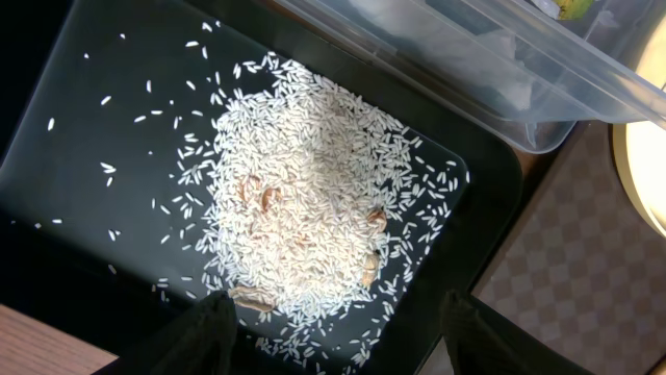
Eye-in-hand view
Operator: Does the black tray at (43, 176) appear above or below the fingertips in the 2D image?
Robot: Above
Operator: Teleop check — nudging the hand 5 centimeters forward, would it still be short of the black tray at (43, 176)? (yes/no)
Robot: Yes
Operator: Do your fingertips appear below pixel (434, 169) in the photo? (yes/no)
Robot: Yes
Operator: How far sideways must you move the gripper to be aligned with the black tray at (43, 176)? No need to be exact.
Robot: Left: 0.17 meters
